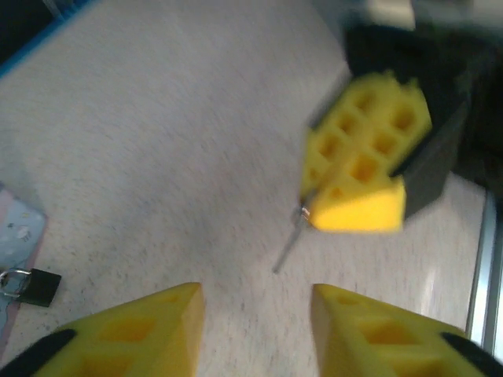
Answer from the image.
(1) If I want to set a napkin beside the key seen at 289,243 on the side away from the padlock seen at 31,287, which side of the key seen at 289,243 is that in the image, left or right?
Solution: right
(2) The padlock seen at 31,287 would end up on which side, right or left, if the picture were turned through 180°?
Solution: right
